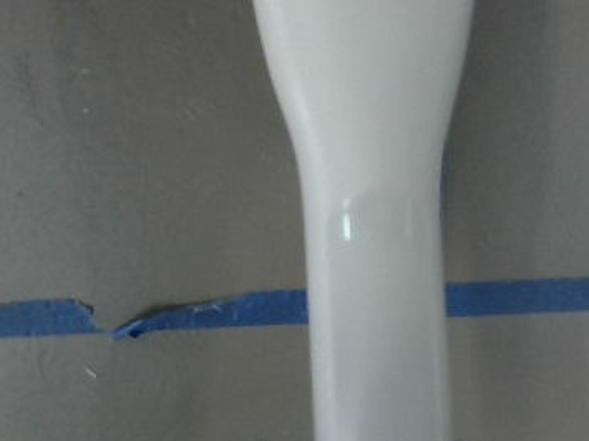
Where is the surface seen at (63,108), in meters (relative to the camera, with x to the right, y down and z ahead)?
(-0.053, -0.026, 0.176)

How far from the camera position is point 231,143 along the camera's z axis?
0.182 metres

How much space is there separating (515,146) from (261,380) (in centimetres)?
8.9

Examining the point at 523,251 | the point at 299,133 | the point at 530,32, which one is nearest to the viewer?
the point at 299,133

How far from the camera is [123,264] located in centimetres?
19.1

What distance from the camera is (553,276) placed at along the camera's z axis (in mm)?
199

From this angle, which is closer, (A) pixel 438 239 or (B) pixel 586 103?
(A) pixel 438 239

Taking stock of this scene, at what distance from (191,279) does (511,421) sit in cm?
9.8

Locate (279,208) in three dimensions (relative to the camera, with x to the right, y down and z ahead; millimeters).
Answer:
(-4, -3, 188)

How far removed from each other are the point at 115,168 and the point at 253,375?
66mm

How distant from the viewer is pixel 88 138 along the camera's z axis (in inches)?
7.05

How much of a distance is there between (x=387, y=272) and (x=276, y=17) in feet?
0.133

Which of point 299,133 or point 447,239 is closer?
point 299,133

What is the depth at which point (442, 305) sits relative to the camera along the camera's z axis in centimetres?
12.1

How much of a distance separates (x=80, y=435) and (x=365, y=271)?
126 millimetres

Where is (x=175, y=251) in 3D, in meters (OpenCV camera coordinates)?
(-0.030, 0.008, 0.190)

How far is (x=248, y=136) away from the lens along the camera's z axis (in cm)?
18.1

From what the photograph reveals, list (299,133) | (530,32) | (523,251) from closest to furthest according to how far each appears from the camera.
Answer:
1. (299,133)
2. (530,32)
3. (523,251)

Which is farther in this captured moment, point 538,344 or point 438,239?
point 538,344

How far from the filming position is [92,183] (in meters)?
0.183

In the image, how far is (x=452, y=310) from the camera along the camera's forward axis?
201 millimetres

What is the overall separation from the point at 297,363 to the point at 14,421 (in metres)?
0.076

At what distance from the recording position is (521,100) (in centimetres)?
18.2
